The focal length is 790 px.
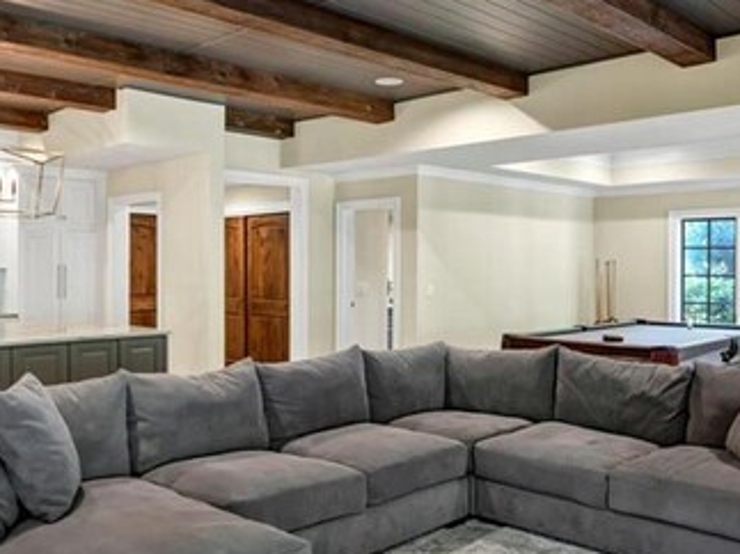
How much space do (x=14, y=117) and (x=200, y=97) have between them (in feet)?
5.80

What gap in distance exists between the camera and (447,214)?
25.7 ft

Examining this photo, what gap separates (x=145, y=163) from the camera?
7.28 meters

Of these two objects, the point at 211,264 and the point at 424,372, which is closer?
the point at 424,372

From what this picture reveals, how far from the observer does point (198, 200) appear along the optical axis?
259 inches

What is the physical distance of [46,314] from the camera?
7.96 meters

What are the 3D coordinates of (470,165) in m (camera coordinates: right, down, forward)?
(0.96, -1.06, 7.55)

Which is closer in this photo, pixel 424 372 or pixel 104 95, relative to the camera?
pixel 424 372

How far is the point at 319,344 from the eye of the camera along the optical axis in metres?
8.45

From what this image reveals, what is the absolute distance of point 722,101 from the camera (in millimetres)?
4875

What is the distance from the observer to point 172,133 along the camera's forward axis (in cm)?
631

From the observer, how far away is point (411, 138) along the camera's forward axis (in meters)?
6.71

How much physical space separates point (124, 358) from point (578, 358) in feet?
10.3

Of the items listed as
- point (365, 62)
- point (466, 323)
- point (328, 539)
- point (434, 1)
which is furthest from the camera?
point (466, 323)

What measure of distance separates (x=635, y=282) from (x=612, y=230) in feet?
2.38

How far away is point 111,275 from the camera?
8152mm

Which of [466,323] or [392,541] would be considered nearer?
[392,541]

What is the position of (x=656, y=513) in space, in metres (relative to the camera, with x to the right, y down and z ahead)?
(1.25, 1.04, 3.46)

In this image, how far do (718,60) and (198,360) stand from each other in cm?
443

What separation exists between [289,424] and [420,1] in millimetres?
2358

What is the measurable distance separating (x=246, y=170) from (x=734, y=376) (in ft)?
16.4

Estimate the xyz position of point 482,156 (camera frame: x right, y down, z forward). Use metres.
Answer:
(0.98, -1.05, 6.93)

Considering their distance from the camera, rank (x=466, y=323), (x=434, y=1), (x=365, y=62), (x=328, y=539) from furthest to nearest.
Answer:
(x=466, y=323) → (x=365, y=62) → (x=434, y=1) → (x=328, y=539)
